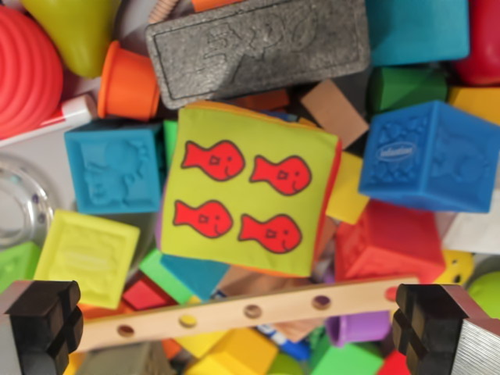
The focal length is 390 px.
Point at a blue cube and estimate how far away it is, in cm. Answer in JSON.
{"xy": [431, 152], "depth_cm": 21.9}
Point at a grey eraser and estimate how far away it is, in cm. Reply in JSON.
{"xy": [247, 47], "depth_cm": 22.8}
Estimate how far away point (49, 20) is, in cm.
23.6
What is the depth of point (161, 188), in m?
0.27
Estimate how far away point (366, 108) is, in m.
0.29
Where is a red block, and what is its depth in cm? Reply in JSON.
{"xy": [393, 241], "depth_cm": 26.5}
